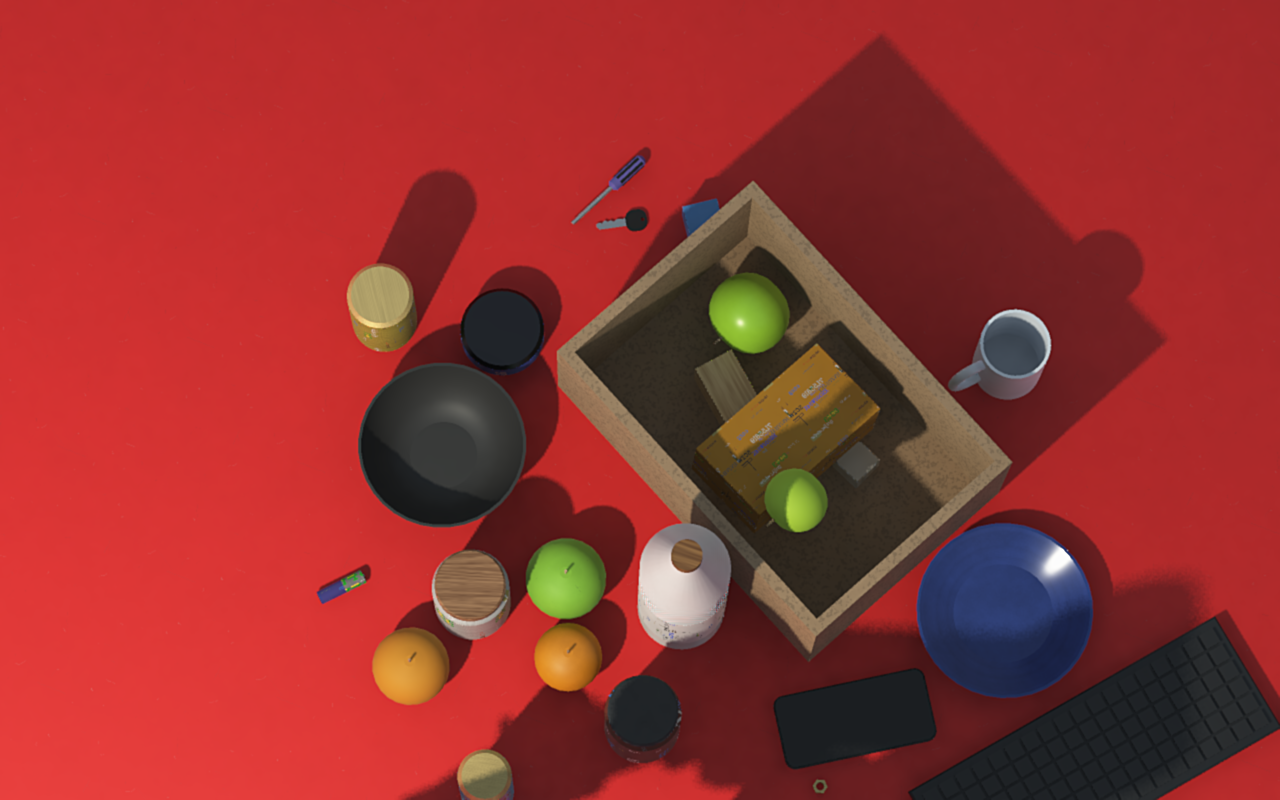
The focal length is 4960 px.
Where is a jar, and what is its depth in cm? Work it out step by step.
Pixel: (471, 594)
Endpoints: (434, 599), (509, 589)
Size in the image = sqrt((509 - 434)^2 + (599 - 589)^2) = 76 px
Real size: about 7.5 cm
Depth = focal length * real size / size in the image = 4960 * 7.5 / 76 = 489.5 cm
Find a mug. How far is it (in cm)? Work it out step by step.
Pixel: (1007, 356)
Endpoints: (986, 392), (1035, 316)
Size in the image = sqrt((1035 - 986)^2 + (392 - 316)^2) = 90 px
Real size: about 9.6 cm
Depth = focal length * real size / size in the image = 4960 * 9.6 / 90 = 529.1 cm
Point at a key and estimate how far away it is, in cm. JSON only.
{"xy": [628, 221], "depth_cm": 507.9}
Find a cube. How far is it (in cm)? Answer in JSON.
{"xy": [857, 464], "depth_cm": 499.8}
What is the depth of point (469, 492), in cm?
501.8
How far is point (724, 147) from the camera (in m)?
5.10
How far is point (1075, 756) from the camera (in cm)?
496.0
